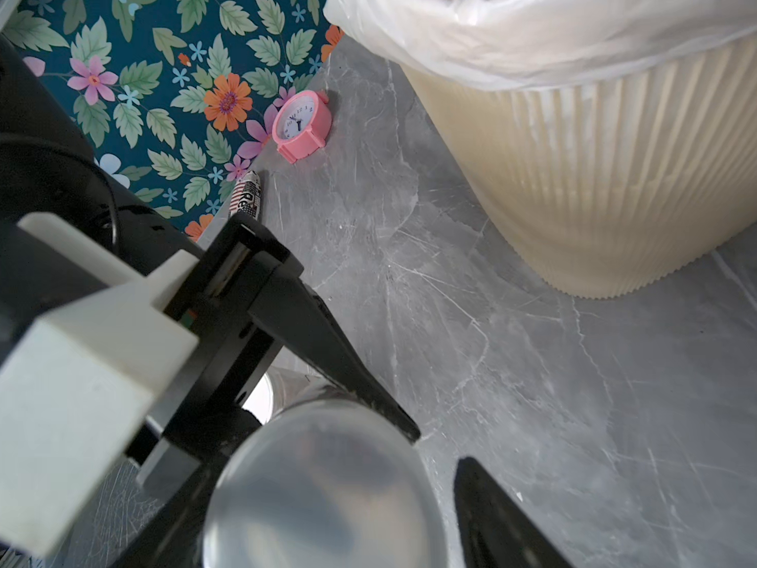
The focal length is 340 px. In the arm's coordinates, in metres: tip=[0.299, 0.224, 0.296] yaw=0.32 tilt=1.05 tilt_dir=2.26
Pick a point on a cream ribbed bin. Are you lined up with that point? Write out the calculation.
Cream ribbed bin: at (621, 172)
Going straight down, the gripper lands at: (330, 477)
Gap right in the image ~ 0.103 m
Gap up in the image ~ 0.107 m
Image right, in the arm's axes = (cos(yaw), sin(yaw)) = (cos(0.32), sin(0.32)) = (0.949, 0.315)
Image up, in the arm's axes = (-sin(yaw), cos(yaw)) = (-0.315, 0.949)
Move = gap right * image right + gap up * image up = 0.103 * (0.949, 0.315) + 0.107 * (-0.315, 0.949) = (0.064, 0.134) m
Target = tip + move = (0.299, 0.224) + (0.064, 0.134) = (0.363, 0.358) m
Length of the move = sqrt(0.064**2 + 0.134**2) = 0.148 m
Lined up (within 0.02 m)? 0.148 >= 0.02, so no
